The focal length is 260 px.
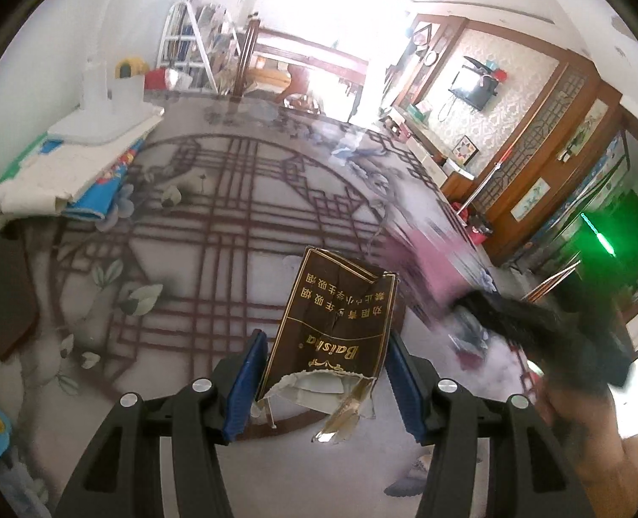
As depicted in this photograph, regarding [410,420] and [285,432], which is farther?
[285,432]

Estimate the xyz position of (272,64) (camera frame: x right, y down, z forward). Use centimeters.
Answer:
(-12.3, -50.4, 52.8)

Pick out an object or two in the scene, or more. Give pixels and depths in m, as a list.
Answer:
- patterned bench [224, 224]: 0.269 m
- torn brown cigarette pack [338, 321]: 0.117 m

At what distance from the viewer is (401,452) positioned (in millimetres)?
174

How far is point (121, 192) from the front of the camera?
0.24 metres

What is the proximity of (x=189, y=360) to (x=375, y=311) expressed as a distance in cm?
15.0

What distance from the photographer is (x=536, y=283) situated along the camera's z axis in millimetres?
2334

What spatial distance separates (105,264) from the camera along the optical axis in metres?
0.19

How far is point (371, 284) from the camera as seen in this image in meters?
0.12

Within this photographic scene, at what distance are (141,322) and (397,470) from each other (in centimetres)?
25.1

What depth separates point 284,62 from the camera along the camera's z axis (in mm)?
531

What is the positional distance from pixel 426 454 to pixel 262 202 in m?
0.33

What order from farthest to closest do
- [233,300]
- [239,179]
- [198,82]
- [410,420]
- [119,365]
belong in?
[198,82], [239,179], [233,300], [119,365], [410,420]

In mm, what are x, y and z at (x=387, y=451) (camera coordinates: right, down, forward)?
(59, 165, 173)

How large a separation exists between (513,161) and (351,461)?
8.842 ft

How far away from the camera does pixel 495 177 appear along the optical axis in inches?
80.32

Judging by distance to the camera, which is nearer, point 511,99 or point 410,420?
point 410,420

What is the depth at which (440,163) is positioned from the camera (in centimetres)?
246.5
